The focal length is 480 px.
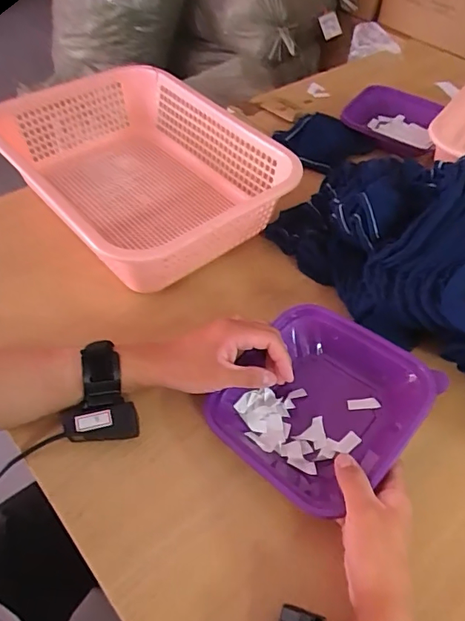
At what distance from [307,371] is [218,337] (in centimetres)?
12.1

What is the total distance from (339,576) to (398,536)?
0.07 meters

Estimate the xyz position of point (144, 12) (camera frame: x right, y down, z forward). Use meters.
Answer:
(-0.383, -1.294, 2.125)

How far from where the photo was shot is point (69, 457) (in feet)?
1.57

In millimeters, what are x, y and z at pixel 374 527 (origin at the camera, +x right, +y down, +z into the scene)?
(113, 172, 379)

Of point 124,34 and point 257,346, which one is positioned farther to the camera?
point 124,34

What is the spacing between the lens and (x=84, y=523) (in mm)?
438

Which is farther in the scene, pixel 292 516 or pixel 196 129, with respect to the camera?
pixel 196 129

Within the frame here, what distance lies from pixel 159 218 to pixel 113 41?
184.1 cm

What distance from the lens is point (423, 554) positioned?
16.09 inches

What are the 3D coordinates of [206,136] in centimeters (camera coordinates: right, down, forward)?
(-4.3, -28.7, 80.1)

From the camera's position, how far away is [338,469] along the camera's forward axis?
42.3cm

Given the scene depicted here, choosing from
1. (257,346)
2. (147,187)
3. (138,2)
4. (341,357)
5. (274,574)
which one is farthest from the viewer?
(138,2)

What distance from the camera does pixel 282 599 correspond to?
15.38 inches

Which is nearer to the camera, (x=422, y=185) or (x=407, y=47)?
(x=422, y=185)

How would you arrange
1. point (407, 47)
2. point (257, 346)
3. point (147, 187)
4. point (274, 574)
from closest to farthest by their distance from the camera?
point (274, 574) < point (257, 346) < point (147, 187) < point (407, 47)

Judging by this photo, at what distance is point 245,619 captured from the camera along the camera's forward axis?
0.38m

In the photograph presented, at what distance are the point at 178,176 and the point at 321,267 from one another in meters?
0.31

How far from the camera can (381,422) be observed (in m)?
0.47

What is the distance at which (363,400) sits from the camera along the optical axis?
1.631ft

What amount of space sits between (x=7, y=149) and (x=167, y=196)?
0.23m

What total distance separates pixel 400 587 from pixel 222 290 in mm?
392

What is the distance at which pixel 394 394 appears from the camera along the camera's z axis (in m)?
0.48
